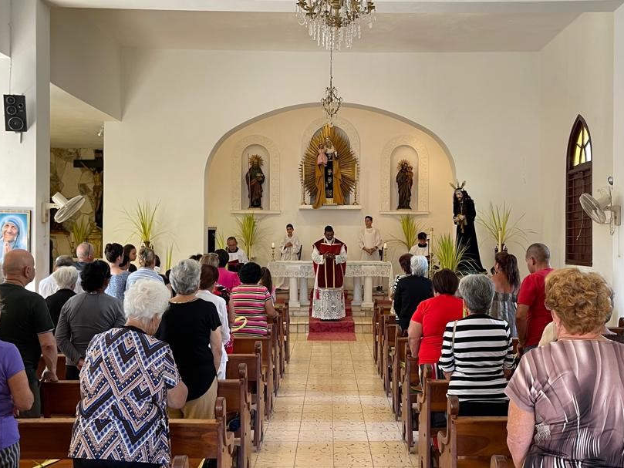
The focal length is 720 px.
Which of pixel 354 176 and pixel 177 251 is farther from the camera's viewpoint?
pixel 354 176

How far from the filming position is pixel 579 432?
2334 mm

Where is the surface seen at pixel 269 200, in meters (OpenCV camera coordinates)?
(-0.96, -0.75, 16.39)

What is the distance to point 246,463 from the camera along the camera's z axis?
5116 mm

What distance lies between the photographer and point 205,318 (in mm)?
4092

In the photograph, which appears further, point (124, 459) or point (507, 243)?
point (507, 243)

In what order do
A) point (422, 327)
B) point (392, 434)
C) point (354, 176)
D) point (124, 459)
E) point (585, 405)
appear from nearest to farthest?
point (585, 405)
point (124, 459)
point (422, 327)
point (392, 434)
point (354, 176)

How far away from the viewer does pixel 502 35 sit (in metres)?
11.7

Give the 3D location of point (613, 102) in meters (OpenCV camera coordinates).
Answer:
(3.80, -1.65, 9.00)

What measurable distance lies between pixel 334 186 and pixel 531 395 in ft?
45.6

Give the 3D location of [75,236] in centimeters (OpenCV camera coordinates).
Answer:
(-520, 5, 1602)

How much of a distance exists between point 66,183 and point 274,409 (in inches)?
442

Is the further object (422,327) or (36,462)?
(422,327)

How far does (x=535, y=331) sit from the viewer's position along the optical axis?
529 centimetres

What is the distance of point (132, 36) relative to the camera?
12.1 m

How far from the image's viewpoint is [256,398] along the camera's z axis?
575 cm

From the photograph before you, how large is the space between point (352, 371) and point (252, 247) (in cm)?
744

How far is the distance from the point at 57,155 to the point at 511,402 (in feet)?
52.4

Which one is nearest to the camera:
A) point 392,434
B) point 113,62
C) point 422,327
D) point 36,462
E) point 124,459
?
point 124,459

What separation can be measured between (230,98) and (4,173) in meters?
5.22

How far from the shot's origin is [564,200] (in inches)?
452

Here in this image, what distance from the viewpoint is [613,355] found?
234 cm

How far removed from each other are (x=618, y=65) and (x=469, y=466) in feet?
20.4
